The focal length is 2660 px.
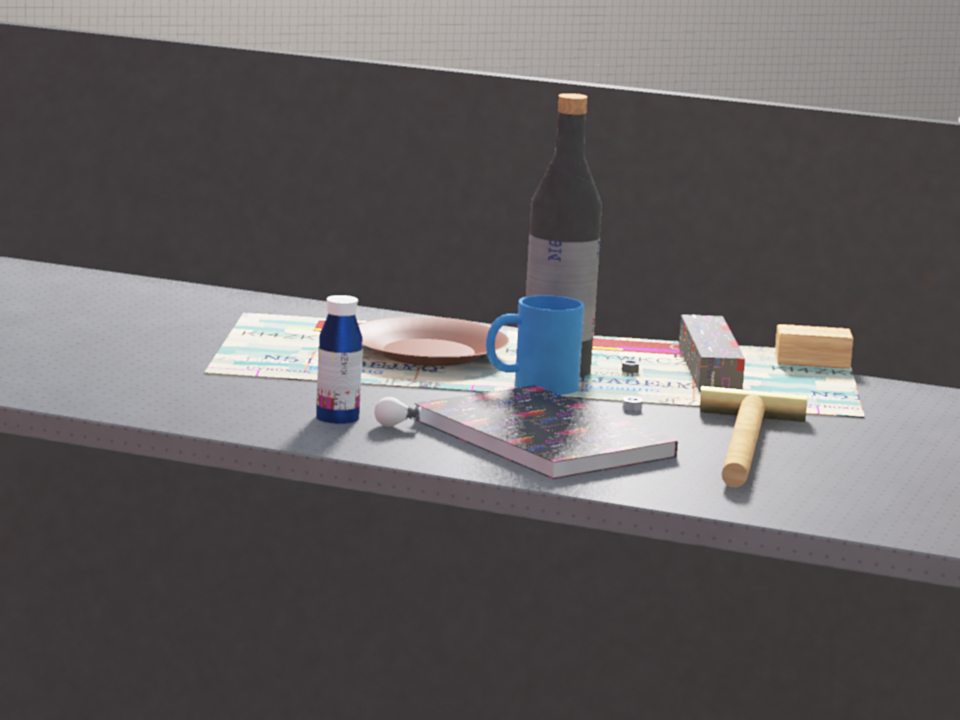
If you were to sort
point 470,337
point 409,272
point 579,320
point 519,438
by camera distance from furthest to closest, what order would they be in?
point 409,272 > point 470,337 > point 579,320 > point 519,438

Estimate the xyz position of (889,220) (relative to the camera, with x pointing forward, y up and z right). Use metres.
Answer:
(3.258, 0.171, 0.502)

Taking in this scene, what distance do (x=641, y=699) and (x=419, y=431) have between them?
0.987m

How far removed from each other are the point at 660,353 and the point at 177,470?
3.101 ft

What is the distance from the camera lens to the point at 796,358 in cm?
296.9

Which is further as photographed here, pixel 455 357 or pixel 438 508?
pixel 438 508

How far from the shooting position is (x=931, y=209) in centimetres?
323.7

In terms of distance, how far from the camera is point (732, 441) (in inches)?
102.05

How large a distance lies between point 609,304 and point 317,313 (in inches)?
18.51

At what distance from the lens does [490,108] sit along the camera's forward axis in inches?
134.16

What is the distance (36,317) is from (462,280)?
2.186ft

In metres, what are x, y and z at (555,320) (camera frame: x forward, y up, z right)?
(2.776, 0.041, 0.079)

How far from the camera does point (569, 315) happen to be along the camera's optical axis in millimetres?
2780

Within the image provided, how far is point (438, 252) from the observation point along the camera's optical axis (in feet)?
11.407

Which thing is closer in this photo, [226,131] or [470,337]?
[470,337]

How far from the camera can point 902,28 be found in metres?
6.168

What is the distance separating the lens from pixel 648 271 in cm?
338.2

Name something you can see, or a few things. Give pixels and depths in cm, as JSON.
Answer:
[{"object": "hammer", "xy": [748, 422], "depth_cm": 264.7}, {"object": "mug", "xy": [543, 343], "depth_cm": 278.3}]
